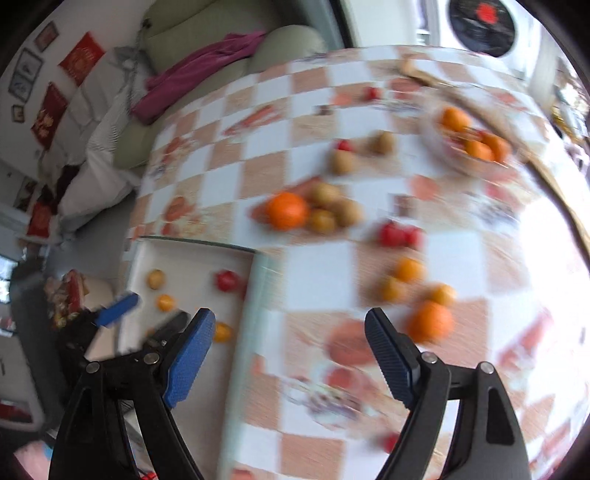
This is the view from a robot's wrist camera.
Q: Can you estimate how wide the small orange at (287,211) actually is? (Unit: m)
A: 0.038
Q: Okay, the small orange at (287,211) versus the red cherry tomato at (415,234): which one's closer to the camera?
A: red cherry tomato
Q: Kindly provide the distance between the white shallow box at (207,419) and the small orange at (287,211). (Unit: m)
A: 0.241
Q: What is the depth value of the white shallow box at (207,419)? (Unit: m)
A: 0.191
